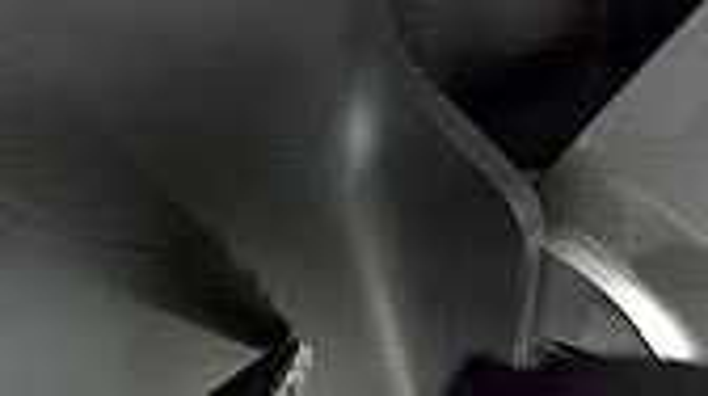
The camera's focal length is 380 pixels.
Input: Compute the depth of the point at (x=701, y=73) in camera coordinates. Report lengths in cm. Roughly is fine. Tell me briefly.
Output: 9 cm, roughly.
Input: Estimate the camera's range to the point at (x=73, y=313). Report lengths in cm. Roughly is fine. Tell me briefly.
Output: I'd say 9 cm.
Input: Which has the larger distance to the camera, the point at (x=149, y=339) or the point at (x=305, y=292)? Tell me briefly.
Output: The point at (x=305, y=292) is more distant.
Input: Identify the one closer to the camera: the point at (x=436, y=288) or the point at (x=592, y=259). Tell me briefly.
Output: The closer one is the point at (x=592, y=259).
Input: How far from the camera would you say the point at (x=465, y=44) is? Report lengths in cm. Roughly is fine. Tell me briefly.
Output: 18 cm from the camera.
